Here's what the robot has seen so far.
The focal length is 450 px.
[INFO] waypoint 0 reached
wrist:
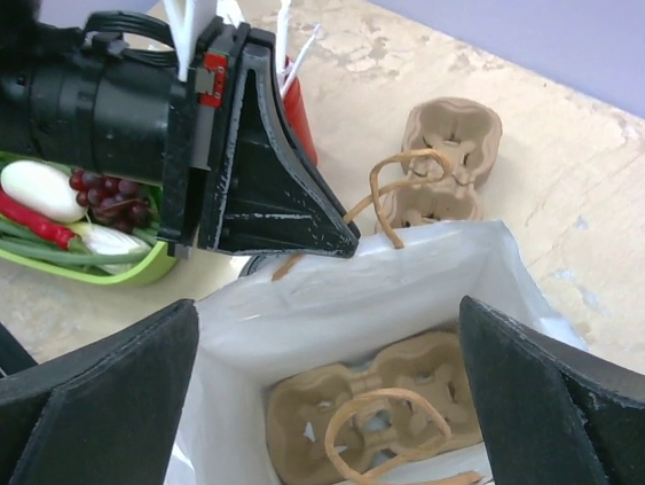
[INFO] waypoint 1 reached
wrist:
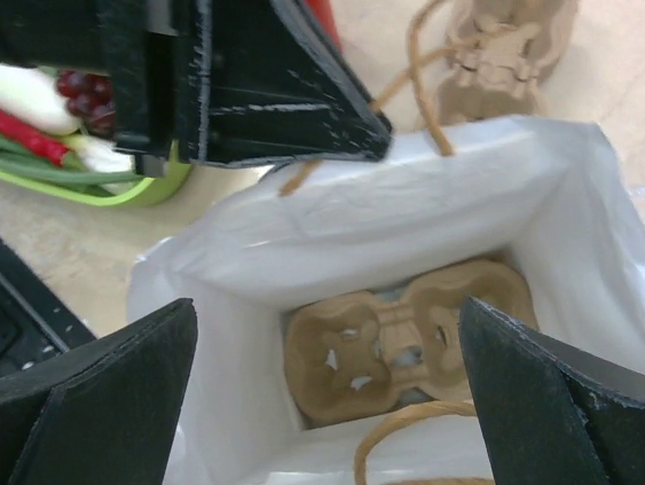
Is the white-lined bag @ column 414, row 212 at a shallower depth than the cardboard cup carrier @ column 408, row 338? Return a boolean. true
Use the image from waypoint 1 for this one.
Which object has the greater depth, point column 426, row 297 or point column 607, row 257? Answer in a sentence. Point column 426, row 297 sits farther back.
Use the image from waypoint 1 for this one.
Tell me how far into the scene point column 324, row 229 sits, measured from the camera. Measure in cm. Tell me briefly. Around 23.6 cm.
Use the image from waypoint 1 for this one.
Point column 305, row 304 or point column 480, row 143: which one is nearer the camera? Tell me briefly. Looks like point column 480, row 143.
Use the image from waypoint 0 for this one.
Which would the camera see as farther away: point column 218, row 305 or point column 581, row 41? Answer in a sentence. Point column 581, row 41 is further away.
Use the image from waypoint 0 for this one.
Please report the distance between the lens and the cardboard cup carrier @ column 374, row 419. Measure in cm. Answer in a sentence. I'd say 42.0 cm.
